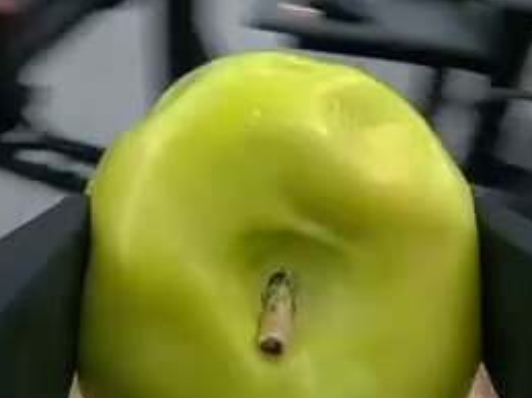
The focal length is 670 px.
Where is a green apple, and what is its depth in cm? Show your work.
Location: (282, 331)
Edge pixels: (91, 264), (475, 264)
Apparent size = 475 - 91 = 384 px
Real size ~ 5.4 cm
Depth = focal length * real size / apparent size = 670 * 5.4 / 384 = 9.4 cm
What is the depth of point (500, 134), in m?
1.048
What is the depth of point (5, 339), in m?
0.070
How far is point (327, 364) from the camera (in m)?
0.087
